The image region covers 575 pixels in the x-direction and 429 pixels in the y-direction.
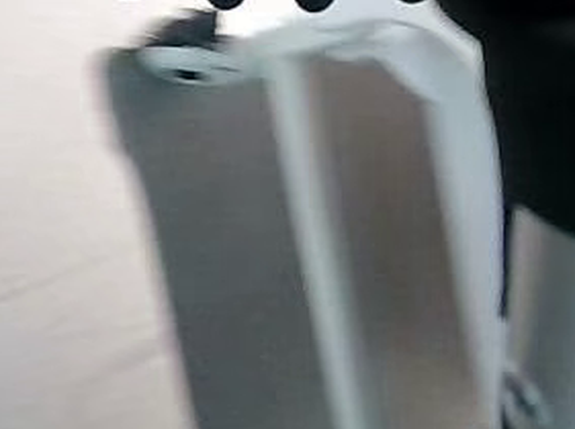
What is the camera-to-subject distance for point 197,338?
70.2 cm

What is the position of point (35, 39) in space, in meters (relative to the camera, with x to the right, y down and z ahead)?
(-0.244, -0.169, 0.623)

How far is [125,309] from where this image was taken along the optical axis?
658mm

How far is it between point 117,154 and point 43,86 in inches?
3.73

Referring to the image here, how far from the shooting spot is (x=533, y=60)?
0.066 metres

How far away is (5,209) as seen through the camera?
0.602 m

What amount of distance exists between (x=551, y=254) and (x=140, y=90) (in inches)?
25.07

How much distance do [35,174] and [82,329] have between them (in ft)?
0.521

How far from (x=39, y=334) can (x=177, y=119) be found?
26.2cm

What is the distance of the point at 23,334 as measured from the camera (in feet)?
1.979

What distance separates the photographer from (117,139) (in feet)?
2.173

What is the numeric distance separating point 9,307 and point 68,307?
54 millimetres

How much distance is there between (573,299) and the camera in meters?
0.086

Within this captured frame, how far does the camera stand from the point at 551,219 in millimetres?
80

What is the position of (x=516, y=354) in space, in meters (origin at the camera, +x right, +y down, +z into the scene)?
(0.036, 0.022, 0.100)

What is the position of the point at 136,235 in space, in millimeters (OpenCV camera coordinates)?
(-158, 23, 669)

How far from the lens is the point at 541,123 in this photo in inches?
2.81
